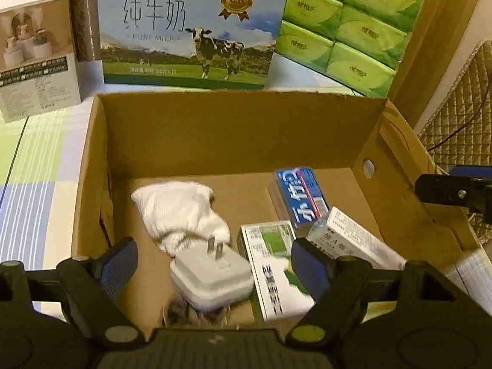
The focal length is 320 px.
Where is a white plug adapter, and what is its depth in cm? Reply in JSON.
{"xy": [211, 276], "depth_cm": 26.0}
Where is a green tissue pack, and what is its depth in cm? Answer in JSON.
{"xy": [352, 13], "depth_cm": 49.2}
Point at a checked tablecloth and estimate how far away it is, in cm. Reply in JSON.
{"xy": [10, 167], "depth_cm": 37.1}
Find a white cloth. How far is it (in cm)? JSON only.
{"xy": [181, 210], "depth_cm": 31.0}
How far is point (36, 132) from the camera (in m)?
0.418
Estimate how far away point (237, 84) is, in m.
0.522
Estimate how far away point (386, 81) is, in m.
0.531
